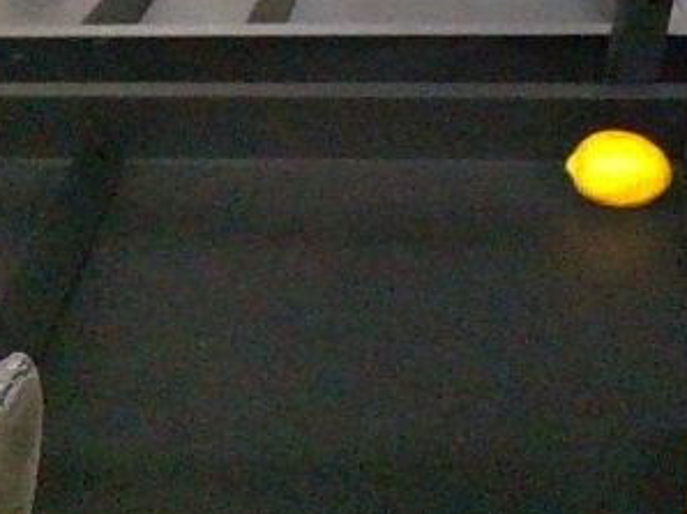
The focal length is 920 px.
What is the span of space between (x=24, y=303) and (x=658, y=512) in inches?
18.73

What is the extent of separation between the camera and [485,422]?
2.058 feet

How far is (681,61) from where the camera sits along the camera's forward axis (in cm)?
89.0

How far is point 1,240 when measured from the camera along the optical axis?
2.611 ft

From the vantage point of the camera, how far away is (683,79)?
89.7cm

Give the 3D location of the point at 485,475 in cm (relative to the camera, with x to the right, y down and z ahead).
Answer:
(9.0, 13.7, 59.1)

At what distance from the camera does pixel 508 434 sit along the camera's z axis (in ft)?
2.031

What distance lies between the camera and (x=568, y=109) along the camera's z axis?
2.727 feet

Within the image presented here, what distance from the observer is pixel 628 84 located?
0.871m

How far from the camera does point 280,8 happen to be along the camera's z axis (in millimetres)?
1109

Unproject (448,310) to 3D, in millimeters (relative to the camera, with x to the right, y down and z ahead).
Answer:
(81, 40, 715)

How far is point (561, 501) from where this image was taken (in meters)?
0.574

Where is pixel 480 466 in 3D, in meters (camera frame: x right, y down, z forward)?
(0.088, 0.133, 0.598)
